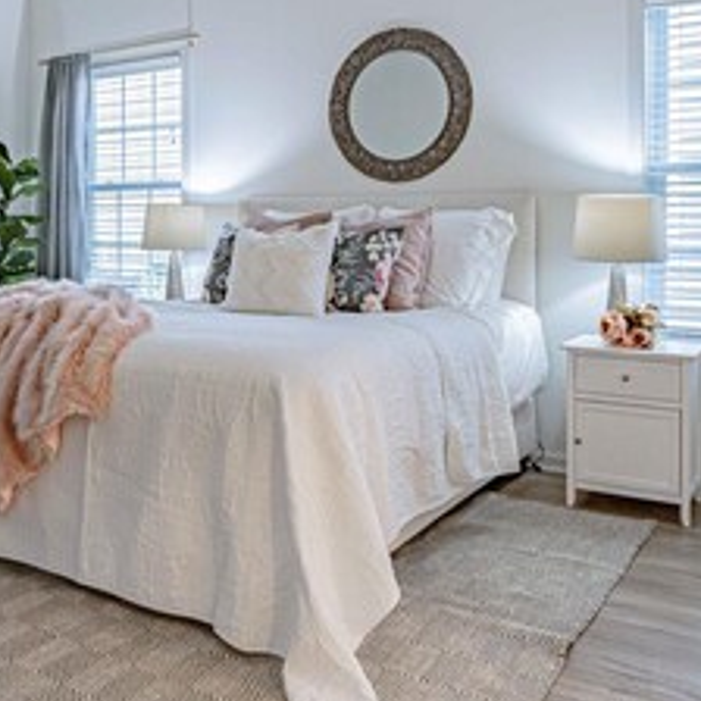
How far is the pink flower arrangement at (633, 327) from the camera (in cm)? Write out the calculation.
Endpoints: (599, 327), (659, 327)
Actual span ≈ 22.9 cm
Apparent span = 659 − 599 = 60 px
Focal length ≈ 900 px
Distance from the camera = focal length × actual span / apparent span = 900 × 22.9 / 60 = 343.5 cm
